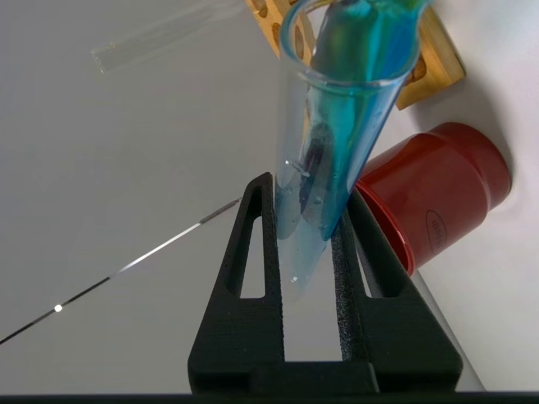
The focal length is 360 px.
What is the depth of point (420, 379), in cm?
6.5
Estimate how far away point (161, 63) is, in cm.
41.5
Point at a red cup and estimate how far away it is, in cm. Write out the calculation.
Position in the image: (433, 184)
Edges: (407, 139), (466, 233)
Apparent span = sqrt((466 - 407)^2 + (233 - 139)^2) = 111 px
Actual span: about 7.3 cm
Distance = focal length * actual span / apparent span = 360 * 7.3 / 111 = 23.7 cm
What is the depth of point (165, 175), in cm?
41.8
